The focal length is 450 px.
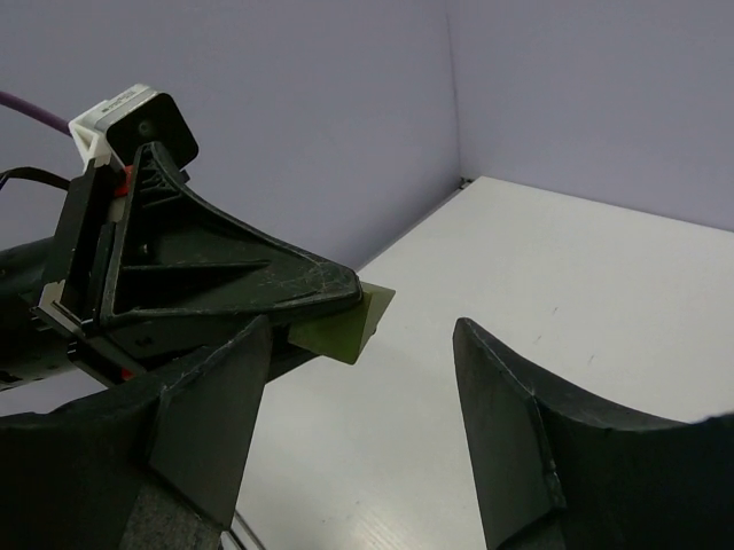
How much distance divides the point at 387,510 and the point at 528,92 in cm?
65.1

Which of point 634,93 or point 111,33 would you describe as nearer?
point 111,33

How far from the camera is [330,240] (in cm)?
76.1

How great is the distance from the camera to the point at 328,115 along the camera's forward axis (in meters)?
0.674

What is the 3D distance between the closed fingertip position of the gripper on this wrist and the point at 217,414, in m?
0.056

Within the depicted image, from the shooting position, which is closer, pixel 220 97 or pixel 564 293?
pixel 220 97

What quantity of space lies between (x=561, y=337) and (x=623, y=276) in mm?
142

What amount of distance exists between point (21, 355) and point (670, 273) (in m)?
0.676

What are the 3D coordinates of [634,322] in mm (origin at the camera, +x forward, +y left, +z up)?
(546, -315, -62)

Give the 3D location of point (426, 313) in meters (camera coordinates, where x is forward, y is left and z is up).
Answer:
(0.636, -0.069, -0.059)

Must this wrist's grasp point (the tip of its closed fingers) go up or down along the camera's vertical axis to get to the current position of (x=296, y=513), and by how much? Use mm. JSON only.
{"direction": "down", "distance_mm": 227}

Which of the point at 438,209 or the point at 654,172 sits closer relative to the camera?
the point at 654,172

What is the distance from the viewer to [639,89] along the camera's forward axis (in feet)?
2.015

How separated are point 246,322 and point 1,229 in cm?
45.1

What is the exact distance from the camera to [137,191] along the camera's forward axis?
0.178m

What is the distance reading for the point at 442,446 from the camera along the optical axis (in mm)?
477

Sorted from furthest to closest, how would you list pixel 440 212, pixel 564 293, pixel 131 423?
pixel 440 212, pixel 564 293, pixel 131 423

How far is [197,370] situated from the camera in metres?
0.096

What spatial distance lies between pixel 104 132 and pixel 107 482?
18.9cm

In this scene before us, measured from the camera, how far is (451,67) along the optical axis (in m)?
0.819

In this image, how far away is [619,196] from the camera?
0.719 m

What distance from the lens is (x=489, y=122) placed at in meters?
0.822

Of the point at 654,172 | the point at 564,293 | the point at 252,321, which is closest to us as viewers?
the point at 252,321

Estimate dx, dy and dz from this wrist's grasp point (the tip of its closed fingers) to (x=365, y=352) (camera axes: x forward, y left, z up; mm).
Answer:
(453, 10, -89)

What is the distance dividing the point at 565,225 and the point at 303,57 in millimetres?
472

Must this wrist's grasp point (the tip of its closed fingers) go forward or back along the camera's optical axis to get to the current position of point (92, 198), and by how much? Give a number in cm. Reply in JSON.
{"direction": "forward", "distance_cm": 2.7}

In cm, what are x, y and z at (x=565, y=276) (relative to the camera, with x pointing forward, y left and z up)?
(63.2, -26.6, -0.7)
